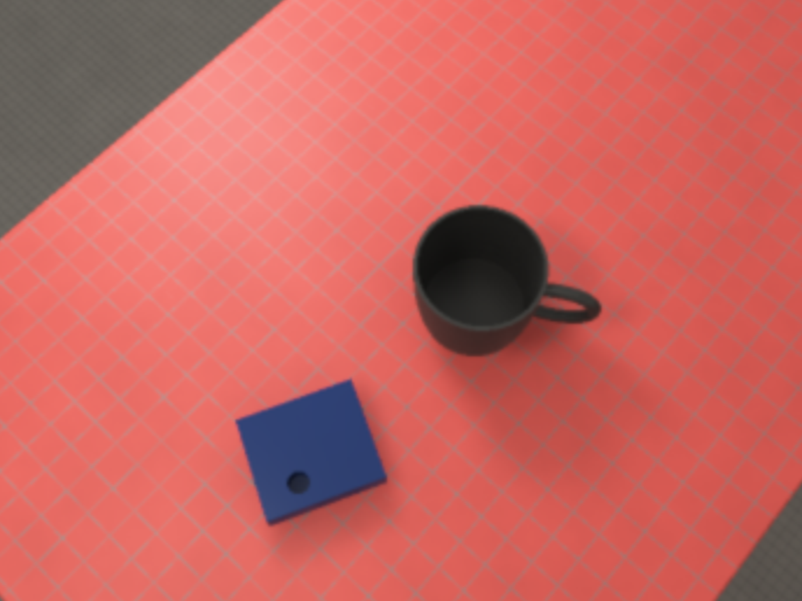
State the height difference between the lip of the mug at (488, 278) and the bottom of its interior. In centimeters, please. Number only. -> 7.4
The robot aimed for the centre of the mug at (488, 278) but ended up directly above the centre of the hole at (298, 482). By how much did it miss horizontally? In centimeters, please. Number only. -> 18.1
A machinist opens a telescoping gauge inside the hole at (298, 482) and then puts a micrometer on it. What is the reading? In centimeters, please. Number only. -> 1.5
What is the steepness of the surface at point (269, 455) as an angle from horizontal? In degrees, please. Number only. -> 0
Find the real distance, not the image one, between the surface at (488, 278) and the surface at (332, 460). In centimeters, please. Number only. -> 18.0
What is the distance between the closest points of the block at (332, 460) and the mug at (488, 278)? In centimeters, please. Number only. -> 6.5
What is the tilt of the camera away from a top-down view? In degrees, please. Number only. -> 21
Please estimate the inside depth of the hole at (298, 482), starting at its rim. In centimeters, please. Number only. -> 1.4
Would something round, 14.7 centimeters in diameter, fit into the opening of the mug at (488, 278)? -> No.
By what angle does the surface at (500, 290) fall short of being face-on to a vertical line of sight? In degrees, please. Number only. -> 0
